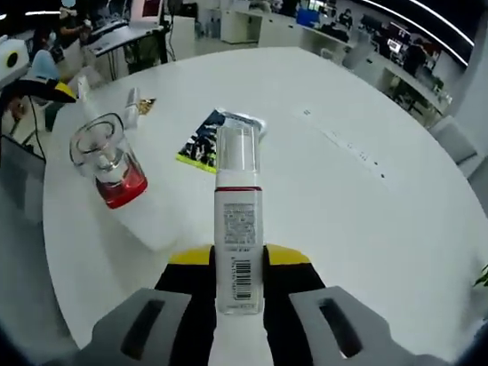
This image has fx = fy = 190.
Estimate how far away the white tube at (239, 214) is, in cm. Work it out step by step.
Physical span ≈ 2.7 cm
Endpoints: (214, 214), (262, 214)
Span in pixels = 262 - 214 = 48 px
Depth = focal length · physical span / span in pixels = 190 · 2.7 / 48 = 10.7 cm
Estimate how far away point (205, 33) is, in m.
3.486
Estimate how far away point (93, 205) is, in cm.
21.9
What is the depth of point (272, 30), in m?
2.227
